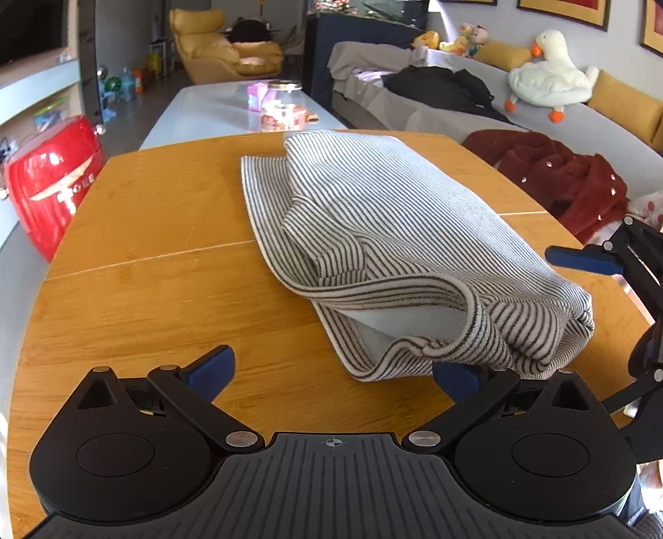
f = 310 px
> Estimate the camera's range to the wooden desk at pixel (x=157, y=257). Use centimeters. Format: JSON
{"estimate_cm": 21.9}
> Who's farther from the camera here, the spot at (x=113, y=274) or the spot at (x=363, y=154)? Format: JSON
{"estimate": "spot at (x=363, y=154)"}
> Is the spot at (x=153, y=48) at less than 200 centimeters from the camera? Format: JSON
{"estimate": false}
